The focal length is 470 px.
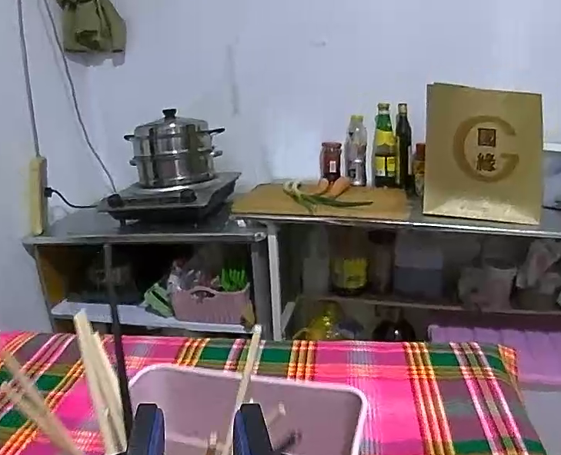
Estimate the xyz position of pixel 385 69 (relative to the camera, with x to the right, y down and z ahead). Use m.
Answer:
(0.344, -0.506, 1.433)

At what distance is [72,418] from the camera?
1.440ft

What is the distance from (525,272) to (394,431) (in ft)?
3.711

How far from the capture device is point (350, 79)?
1463mm

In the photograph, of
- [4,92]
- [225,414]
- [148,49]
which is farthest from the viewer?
[148,49]

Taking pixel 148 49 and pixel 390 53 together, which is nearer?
pixel 390 53

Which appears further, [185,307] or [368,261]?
[368,261]

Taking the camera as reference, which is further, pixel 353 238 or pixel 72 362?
pixel 353 238

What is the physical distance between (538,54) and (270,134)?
0.956m

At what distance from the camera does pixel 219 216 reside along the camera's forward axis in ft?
4.159

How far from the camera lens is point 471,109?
3.261ft

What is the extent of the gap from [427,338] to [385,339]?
14.6 cm

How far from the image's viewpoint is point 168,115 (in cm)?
133.2

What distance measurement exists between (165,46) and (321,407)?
1.534 m

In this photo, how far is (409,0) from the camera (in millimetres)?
1357

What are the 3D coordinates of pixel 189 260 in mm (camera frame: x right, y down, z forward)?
(-252, 92, 1302)

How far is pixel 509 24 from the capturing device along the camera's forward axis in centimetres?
130.4

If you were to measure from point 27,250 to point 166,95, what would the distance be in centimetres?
71.8

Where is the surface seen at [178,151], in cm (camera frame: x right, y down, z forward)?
(-28.0, -22.0, 130.8)

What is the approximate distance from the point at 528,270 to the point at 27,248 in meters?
1.529

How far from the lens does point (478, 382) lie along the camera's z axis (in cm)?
48.5

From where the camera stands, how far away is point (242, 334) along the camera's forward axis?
49.74 inches

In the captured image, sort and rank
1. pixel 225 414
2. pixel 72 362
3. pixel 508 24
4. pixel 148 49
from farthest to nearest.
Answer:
pixel 148 49 > pixel 508 24 > pixel 72 362 > pixel 225 414
